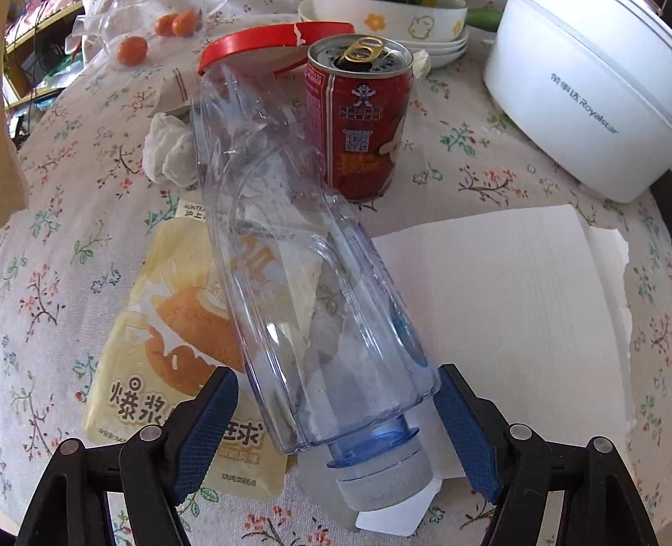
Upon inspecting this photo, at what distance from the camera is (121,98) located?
0.220 metres

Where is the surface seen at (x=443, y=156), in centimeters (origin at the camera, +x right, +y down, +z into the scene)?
(8.1, -9.3, 19.1)

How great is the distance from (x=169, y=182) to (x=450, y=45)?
29.5cm

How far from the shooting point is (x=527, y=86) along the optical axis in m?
0.168

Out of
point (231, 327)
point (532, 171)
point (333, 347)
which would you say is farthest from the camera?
point (532, 171)

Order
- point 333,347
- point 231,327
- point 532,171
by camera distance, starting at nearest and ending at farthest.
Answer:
point 333,347, point 231,327, point 532,171

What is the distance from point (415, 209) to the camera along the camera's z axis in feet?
0.557

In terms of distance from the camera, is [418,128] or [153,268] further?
[418,128]

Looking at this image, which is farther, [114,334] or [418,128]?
[418,128]

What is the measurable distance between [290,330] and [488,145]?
222 millimetres

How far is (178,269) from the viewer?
130 mm

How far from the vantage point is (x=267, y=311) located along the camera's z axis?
0.099 metres

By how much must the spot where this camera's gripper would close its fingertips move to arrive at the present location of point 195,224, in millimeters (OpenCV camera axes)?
(-79, -67, 17)

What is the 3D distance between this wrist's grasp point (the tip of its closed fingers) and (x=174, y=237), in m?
0.107

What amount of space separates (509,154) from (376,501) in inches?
10.29

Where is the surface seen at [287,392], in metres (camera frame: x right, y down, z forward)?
(-0.016, 0.038, 0.092)

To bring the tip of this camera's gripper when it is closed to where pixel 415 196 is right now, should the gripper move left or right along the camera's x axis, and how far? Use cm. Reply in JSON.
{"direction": "right", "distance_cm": 5.0}

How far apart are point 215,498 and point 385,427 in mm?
97

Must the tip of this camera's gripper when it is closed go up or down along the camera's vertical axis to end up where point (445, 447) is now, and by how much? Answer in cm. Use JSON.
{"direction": "down", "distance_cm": 3.6}

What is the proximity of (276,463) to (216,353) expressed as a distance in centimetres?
5.7

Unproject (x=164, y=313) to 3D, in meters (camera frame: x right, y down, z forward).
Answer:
(-0.078, 0.015, 0.116)

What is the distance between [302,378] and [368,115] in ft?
0.359

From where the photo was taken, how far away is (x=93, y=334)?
129 millimetres

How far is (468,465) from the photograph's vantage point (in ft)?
0.235

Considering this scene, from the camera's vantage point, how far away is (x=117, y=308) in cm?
13.7

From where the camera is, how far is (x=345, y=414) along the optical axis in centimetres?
8.8
